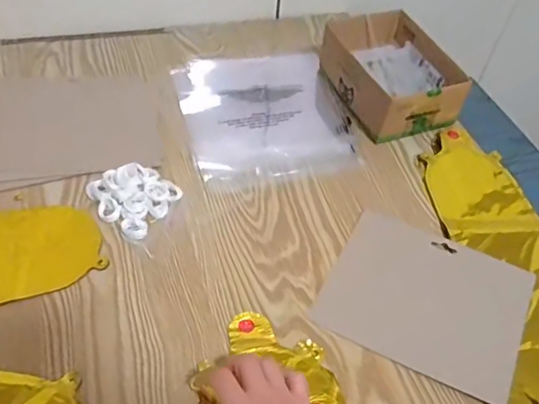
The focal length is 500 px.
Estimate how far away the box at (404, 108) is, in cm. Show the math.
Edges: (333, 20), (440, 128)
Physical size ≈ 20.7 cm
Apparent size = √((440 - 333)² + (128 - 20)²) = 152 px
Distance = focal length · physical size / apparent size = 500 · 20.7 / 152 = 68.1 cm
